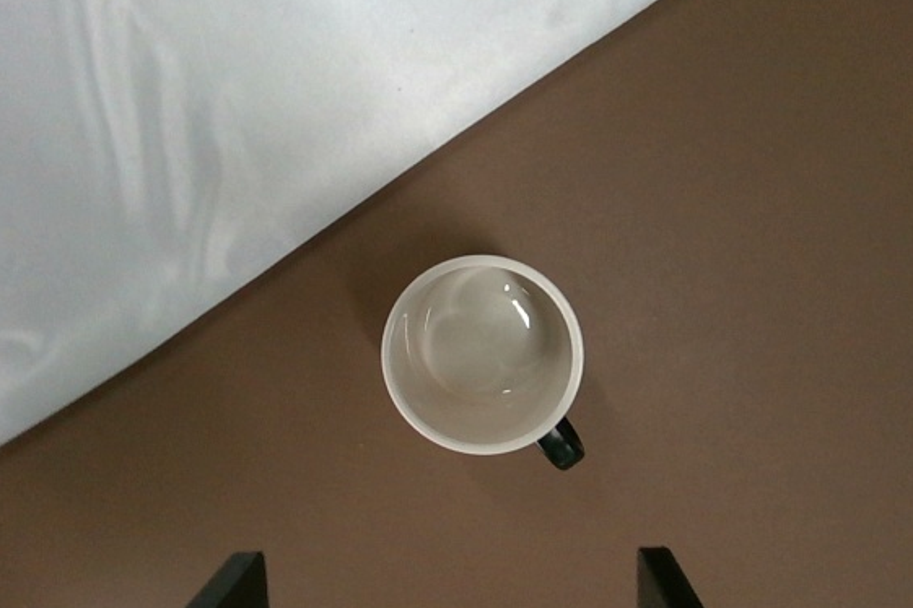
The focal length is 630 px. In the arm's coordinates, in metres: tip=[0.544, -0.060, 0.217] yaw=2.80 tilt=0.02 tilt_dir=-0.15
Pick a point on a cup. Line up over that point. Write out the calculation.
Cup: at (482, 335)
Where the gripper would land: (482, 384)
Error right in the picture ≈ 0.001 m
Error up in the picture ≈ 0.030 m
Picture right, in the arm's axes = (cos(yaw), sin(yaw)) = (cos(2.80), sin(2.80)) = (-0.942, 0.335)
Picture up, in the arm's axes = (-sin(yaw), cos(yaw)) = (-0.335, -0.942)
Move = error right × picture right + error up × picture up = 0.001 × (-0.942, 0.335) + 0.030 × (-0.335, -0.942) = (-0.011, -0.028) m
Target = tip + move = (0.544, -0.060) + (-0.011, -0.028) = (0.533, -0.088) m
Distance to move = √((-0.011)² + (-0.028)²) = 0.030 m
Lined up to begin with (within 0.02 m)? 0.030 ≥ 0.02, so no
